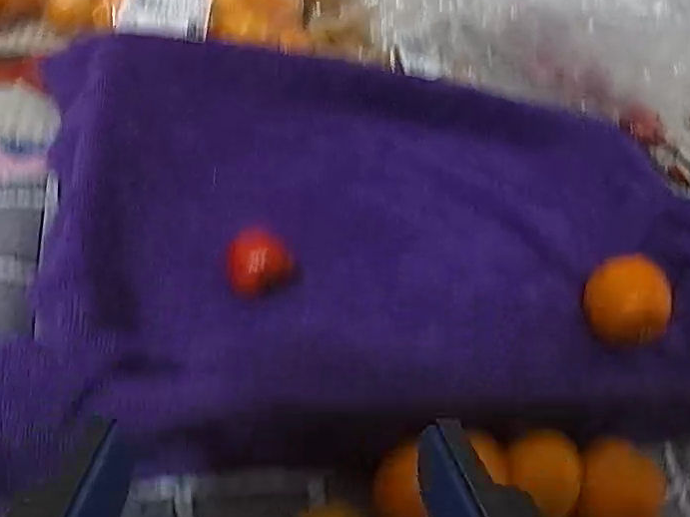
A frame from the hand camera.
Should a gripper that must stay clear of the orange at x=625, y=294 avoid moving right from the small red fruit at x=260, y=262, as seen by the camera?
yes

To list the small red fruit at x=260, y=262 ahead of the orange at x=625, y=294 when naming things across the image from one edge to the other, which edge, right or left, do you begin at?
left

